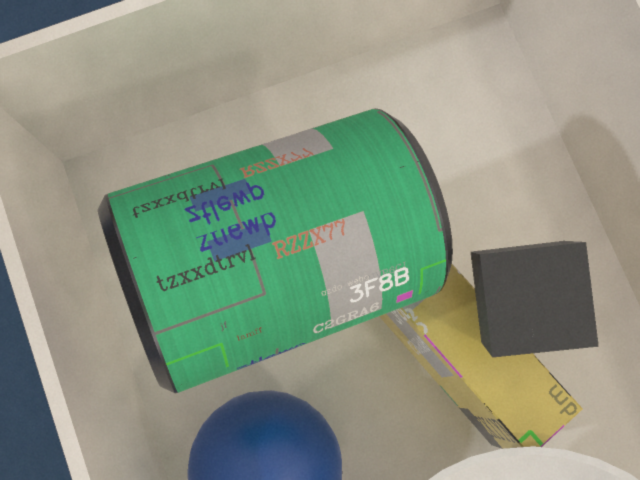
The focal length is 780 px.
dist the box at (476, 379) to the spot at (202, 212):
0.135 m.
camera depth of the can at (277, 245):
0.249 m.
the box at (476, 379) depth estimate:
0.314 m.
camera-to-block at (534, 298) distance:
0.278 m.
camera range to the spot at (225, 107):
0.414 m.
